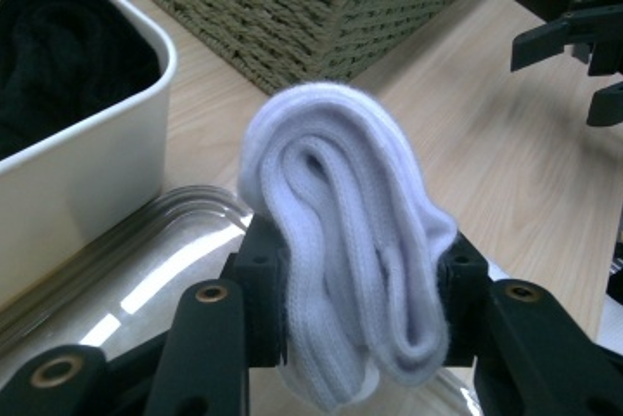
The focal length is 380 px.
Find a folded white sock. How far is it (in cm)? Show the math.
Position in the image: (350, 233)
Opposite edges: (318, 82), (385, 372)
Apparent size = sqrt((385 - 318)^2 + (372 - 82)^2) = 298 px
Actual size ≈ 6.3 cm
Depth = focal length * actual size / apparent size = 380 * 6.3 / 298 = 8.0 cm
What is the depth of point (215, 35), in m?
0.242
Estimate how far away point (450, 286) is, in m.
0.075
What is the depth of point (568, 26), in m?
0.262
